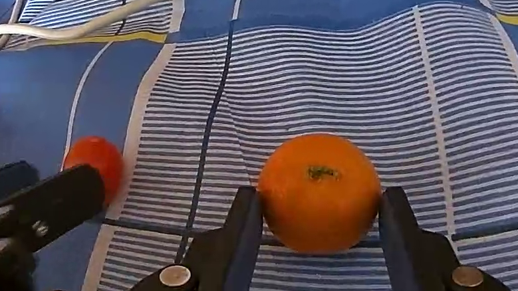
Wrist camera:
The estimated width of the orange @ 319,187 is 3 cm.
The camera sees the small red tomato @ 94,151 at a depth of 14 cm.
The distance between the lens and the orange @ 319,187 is 11 cm.
